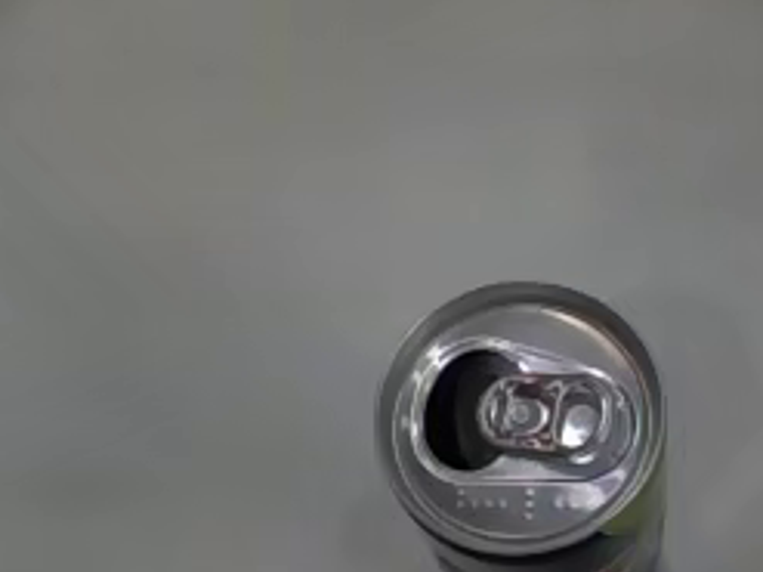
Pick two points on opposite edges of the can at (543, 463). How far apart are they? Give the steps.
Real size ≈ 4.9 cm
Edge pixels: (434, 542), (660, 380)
Size in pixels = √((660 - 434)² + (542 - 380)²) = 278 px
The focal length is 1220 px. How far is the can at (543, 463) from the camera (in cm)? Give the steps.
Distance = focal length · real size / size in pixels = 1220 · 4.9 / 278 = 21.5 cm
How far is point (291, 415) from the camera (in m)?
0.334
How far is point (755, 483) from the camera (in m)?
0.315
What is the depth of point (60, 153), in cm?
37.9
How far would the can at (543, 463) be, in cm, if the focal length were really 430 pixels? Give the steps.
Distance = focal length · real size / size in pixels = 430 · 4.9 / 278 = 7.6 cm
